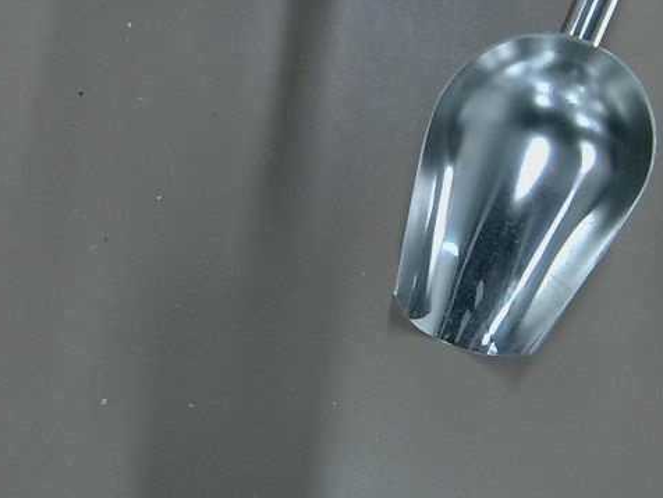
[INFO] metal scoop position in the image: (531,207)
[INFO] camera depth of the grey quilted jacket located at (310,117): not visible
